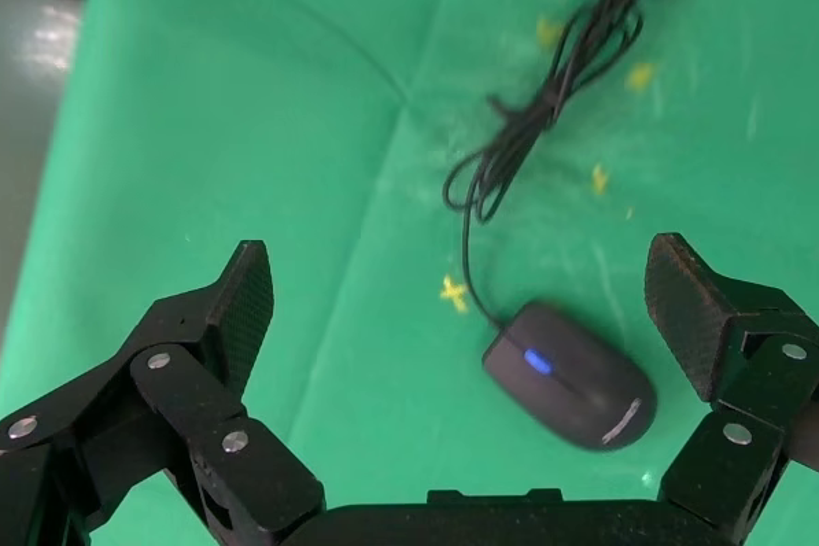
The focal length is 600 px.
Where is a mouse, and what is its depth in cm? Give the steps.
Position in the image: (571, 375)
Edges: (502, 329), (642, 434)
Apparent size = √((642 - 502)² + (434 - 329)²) = 175 px
Actual size ≈ 10.1 cm
Distance from the camera = focal length × actual size / apparent size = 600 × 10.1 / 175 = 34.6 cm
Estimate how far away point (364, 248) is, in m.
0.308
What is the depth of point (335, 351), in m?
0.322
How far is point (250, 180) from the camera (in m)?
0.292
